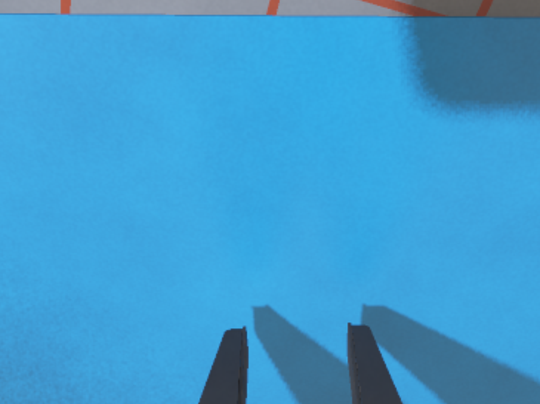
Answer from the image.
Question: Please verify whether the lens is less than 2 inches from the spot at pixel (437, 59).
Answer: No.

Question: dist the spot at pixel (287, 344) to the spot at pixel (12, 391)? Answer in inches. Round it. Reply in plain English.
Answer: My estimate is 3 inches.

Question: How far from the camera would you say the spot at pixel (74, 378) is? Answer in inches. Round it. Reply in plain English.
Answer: Its depth is about 7 inches.

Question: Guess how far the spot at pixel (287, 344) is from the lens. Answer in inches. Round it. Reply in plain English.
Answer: 6 inches or so.

